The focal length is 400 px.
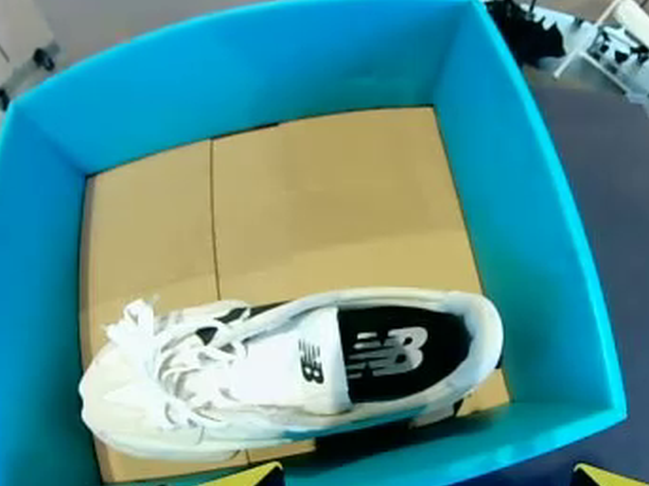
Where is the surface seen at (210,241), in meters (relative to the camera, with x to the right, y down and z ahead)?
(-0.096, -0.005, 0.328)

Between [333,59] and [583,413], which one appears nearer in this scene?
[583,413]

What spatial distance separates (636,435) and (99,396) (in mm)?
447

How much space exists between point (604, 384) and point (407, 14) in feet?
0.907

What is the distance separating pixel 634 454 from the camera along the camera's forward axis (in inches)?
9.45

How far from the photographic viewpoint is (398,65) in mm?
313

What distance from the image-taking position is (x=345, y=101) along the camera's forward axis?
0.351 meters

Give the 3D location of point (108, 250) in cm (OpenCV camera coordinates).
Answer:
(-20.2, -0.4, 33.2)

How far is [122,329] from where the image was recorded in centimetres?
22.7

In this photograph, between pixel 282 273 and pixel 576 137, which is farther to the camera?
pixel 576 137

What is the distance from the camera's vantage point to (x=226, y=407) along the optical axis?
19.7 cm

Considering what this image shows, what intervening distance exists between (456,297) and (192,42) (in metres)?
0.252

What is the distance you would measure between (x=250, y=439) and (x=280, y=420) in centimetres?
2.9

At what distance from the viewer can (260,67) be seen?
29.5 centimetres

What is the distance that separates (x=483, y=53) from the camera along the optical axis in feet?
0.800

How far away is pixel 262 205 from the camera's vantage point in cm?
33.6

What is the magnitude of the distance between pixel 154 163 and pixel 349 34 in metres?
0.209

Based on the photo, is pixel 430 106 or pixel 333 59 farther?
pixel 430 106

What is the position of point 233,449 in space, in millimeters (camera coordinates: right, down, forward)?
(-59, 114, 206)

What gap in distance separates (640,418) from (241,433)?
344 millimetres

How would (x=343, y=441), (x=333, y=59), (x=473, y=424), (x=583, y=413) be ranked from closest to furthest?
(x=583, y=413) → (x=473, y=424) → (x=343, y=441) → (x=333, y=59)

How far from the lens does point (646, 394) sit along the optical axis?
26.1 centimetres

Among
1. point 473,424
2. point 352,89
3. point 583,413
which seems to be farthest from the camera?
point 352,89
